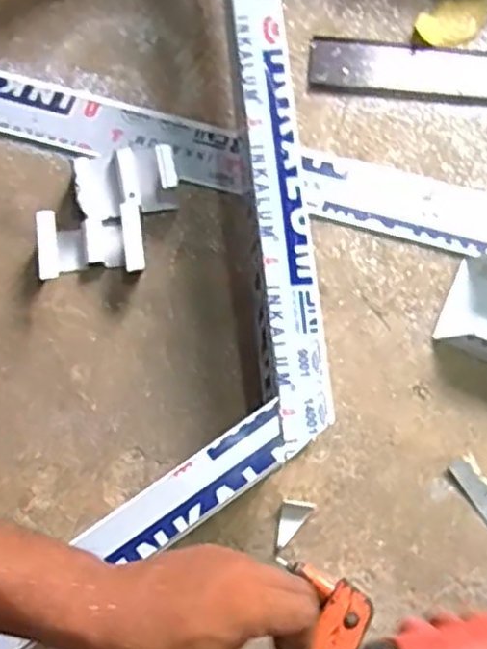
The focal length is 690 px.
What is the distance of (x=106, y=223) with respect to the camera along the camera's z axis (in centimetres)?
74.0

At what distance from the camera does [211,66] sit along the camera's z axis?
32.99 inches

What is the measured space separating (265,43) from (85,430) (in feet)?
1.336

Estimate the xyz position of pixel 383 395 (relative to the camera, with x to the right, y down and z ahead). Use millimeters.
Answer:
(141, 73, 699)

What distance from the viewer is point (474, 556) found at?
25.46 inches

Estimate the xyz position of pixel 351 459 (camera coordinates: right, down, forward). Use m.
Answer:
(0.106, 0.133, 0.675)

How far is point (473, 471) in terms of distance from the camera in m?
0.668

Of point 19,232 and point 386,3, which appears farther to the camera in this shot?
point 386,3

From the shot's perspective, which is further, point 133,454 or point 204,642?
point 133,454

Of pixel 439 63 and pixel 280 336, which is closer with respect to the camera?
pixel 280 336

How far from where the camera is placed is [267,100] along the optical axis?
2.177ft

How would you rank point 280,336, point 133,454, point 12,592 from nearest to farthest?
point 12,592
point 280,336
point 133,454

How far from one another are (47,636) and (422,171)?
0.643 m

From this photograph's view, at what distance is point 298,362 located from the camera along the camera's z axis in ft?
1.943

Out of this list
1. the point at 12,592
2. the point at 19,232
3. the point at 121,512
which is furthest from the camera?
the point at 19,232

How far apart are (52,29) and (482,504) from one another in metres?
0.718

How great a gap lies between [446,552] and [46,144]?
594 mm

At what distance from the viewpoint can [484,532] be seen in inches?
25.91

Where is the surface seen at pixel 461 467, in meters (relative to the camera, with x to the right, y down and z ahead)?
(0.211, 0.140, 0.670)

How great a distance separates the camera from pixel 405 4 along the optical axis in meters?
0.896

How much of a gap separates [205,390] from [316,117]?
1.147 ft

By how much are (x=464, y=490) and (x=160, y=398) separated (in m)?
0.311

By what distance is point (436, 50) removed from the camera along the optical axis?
2.861 feet
